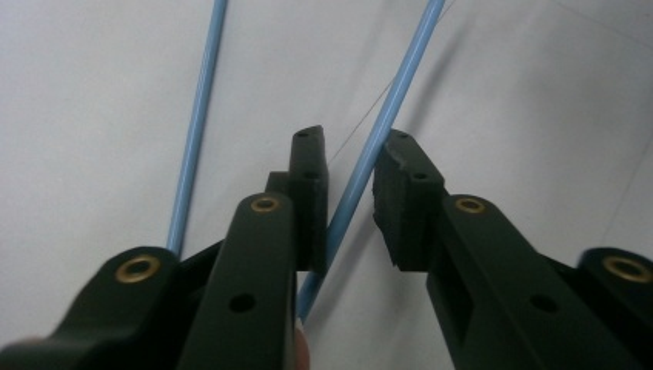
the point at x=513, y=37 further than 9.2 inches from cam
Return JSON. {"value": false}
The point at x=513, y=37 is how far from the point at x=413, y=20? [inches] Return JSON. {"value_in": 1.7}
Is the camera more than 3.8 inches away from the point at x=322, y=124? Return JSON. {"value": true}
